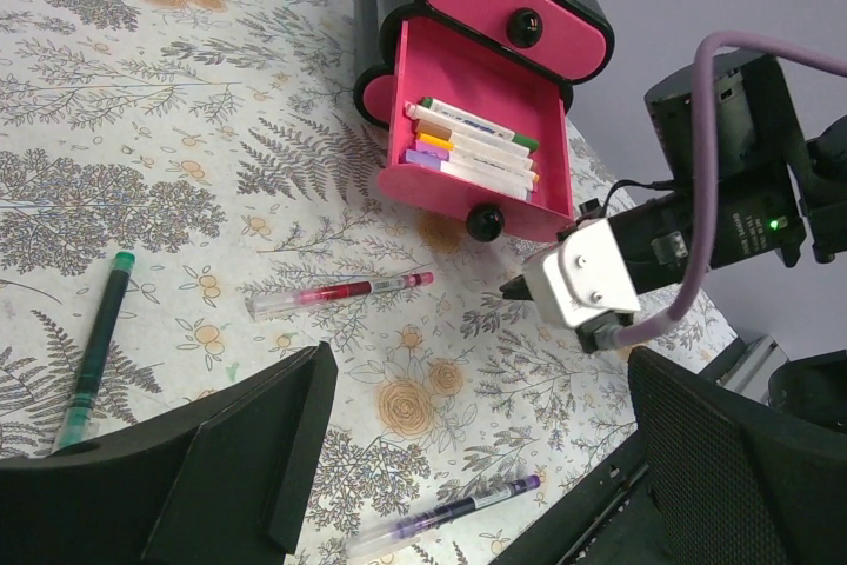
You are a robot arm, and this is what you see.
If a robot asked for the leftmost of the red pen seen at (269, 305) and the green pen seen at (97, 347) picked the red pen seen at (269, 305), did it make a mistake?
Yes.

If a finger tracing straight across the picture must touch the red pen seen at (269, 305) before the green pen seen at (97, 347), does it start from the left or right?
Right.

